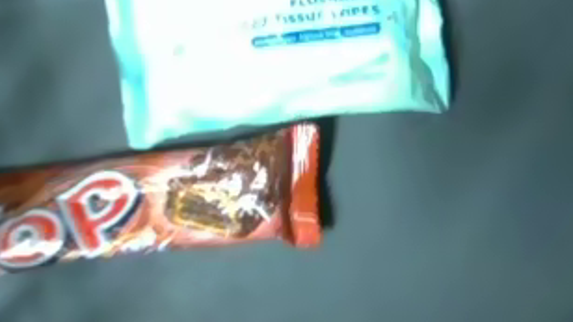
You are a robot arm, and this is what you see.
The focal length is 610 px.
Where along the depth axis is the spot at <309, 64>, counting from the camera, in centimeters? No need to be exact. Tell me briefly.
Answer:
In camera coordinates, the spot at <309, 64> has a depth of 23 centimeters.
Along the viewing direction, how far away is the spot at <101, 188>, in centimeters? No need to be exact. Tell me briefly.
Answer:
The camera is separated from the spot at <101, 188> by 23 centimeters.
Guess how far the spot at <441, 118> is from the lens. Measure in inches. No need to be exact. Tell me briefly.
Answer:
From where the picture was taken, the spot at <441, 118> is about 10 inches away.
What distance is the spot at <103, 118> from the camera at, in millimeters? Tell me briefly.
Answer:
From the viewpoint of this photo, the spot at <103, 118> is 255 millimeters away.
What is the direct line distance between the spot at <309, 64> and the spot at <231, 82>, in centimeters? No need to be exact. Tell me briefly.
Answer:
Going straight from the spot at <309, 64> to the spot at <231, 82> covers 3 centimeters.
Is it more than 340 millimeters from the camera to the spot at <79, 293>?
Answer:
no
